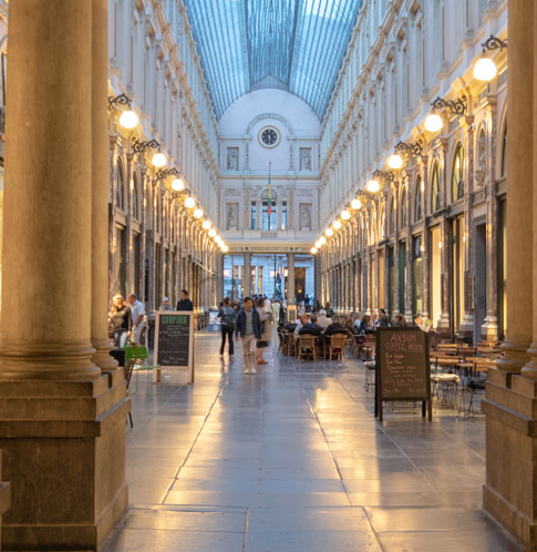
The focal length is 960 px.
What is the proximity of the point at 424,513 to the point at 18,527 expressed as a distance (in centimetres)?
283

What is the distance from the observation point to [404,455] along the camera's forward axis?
9.50 m

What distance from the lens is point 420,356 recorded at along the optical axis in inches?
486

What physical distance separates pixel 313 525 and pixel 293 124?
67095 millimetres

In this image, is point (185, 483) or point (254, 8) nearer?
point (185, 483)

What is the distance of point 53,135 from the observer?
20.0ft

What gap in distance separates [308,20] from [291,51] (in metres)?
9.65

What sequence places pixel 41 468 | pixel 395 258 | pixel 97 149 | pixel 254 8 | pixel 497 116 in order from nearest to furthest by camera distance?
pixel 41 468 < pixel 97 149 < pixel 497 116 < pixel 395 258 < pixel 254 8

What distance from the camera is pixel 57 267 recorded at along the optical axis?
6060 millimetres

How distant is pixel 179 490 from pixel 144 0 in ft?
76.0

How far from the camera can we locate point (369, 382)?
1760 centimetres

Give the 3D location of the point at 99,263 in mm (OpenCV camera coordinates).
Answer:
(-1316, -99, 7438)

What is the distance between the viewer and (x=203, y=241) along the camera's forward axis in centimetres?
5507

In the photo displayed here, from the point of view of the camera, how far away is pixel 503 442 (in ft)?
21.5

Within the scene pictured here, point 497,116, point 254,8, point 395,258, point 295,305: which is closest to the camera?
point 497,116

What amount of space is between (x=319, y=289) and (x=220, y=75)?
53.5ft

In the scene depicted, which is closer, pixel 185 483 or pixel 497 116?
pixel 185 483

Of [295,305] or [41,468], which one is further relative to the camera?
[295,305]

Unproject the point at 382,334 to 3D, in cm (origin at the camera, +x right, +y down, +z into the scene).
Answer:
(147, 75, 1237)

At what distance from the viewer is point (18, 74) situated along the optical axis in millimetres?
6131

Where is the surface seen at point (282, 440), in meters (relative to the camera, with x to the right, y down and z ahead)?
(0.16, 1.79, 10.49)

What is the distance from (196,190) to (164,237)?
15.9m

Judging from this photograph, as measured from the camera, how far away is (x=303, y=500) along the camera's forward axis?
7.35 metres
